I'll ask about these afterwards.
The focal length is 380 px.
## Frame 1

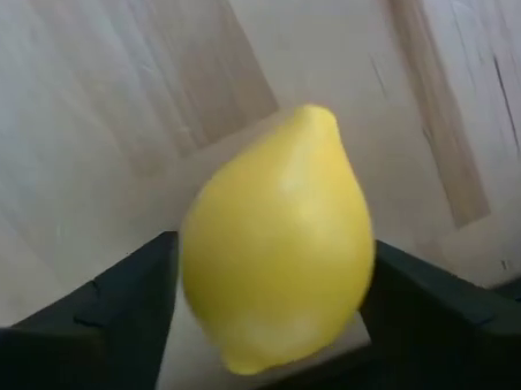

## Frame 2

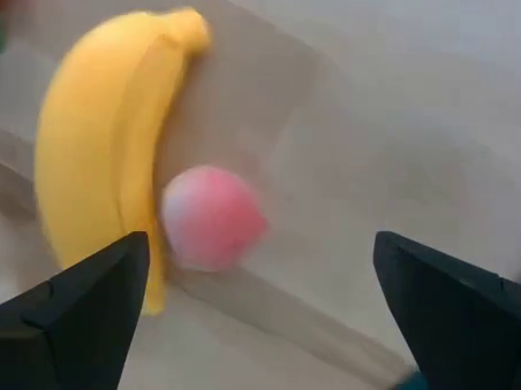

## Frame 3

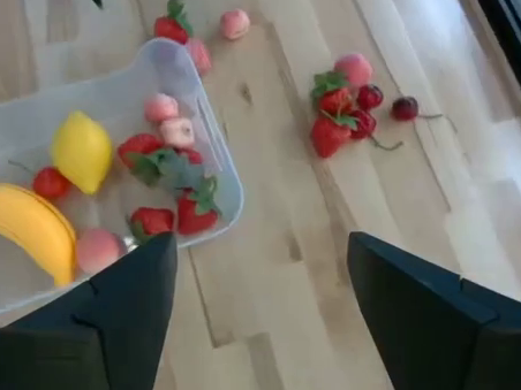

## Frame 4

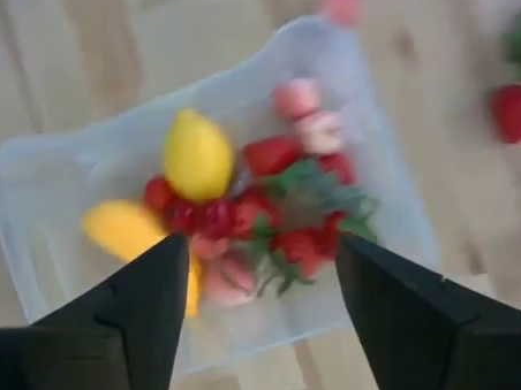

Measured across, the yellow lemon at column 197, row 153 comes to 4.1 centimeters.
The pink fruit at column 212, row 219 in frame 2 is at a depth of 10.5 centimeters.
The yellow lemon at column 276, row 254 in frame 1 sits 7.6 centimeters from the camera.
